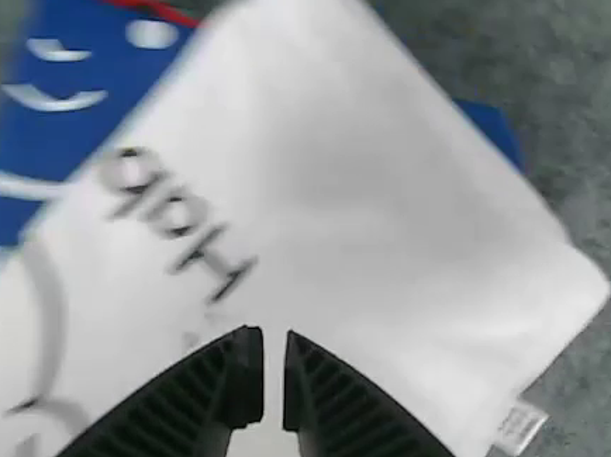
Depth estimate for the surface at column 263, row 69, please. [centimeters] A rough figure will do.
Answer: 18 centimetres
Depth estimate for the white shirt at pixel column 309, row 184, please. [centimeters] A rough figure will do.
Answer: 18 centimetres
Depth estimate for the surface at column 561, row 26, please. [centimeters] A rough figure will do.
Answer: 25 centimetres
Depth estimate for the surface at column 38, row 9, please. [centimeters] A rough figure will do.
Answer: 18 centimetres
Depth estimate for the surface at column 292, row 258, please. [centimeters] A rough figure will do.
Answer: 18 centimetres
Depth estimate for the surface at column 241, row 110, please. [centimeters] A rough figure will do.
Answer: 18 centimetres
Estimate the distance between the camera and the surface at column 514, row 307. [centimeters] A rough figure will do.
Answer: 18 centimetres
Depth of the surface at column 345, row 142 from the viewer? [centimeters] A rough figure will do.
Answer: 18 centimetres
